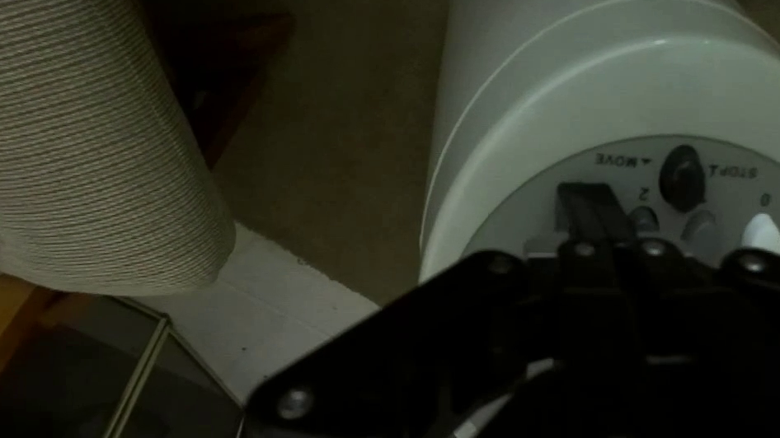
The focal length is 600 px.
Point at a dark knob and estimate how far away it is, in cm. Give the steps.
Position in the image: (682, 179)
Edges: (659, 179), (705, 179)
Apparent size = 705 - 659 = 46 px
Real size: about 1.3 cm
Distance = focal length * real size / apparent size = 600 * 1.3 / 46 = 17.0 cm
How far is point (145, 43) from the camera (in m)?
0.458
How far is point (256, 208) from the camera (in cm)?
107.8
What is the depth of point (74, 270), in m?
0.504
